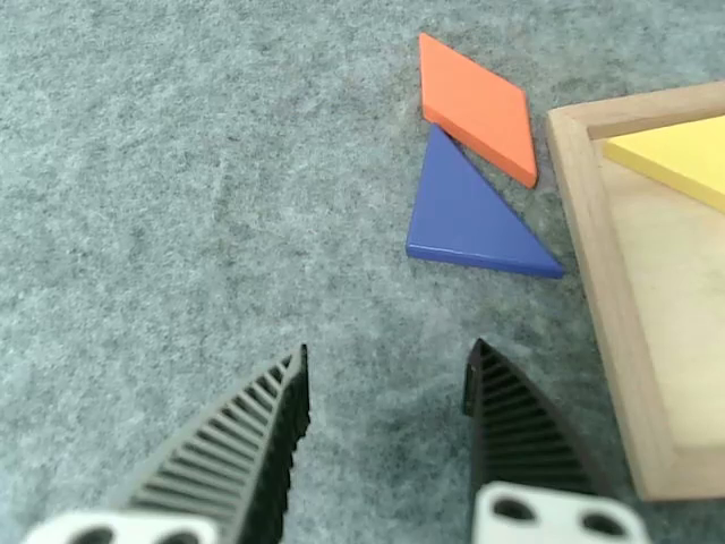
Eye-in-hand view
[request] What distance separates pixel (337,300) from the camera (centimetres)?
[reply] 17.1 cm.
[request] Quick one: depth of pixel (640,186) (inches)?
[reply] 6.4 in.
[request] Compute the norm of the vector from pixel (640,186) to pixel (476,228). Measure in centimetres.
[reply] 5.3 cm.
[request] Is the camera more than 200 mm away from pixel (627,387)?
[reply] Nope.
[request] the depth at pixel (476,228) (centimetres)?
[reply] 16.1 cm.
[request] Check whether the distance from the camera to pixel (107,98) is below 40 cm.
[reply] Yep.
